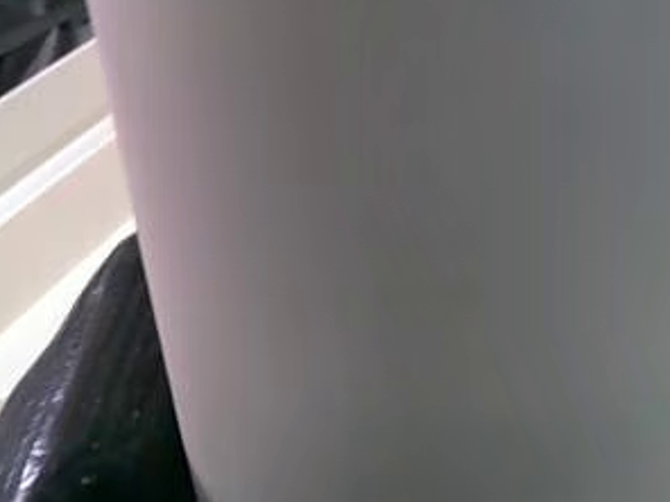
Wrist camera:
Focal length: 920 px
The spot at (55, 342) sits 6.9 cm from the camera.
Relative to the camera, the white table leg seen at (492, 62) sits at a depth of 4.8 cm.
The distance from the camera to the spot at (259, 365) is 5.5 cm.
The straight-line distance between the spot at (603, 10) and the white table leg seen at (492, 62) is 0.6 cm.
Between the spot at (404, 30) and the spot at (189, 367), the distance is 2.6 cm.
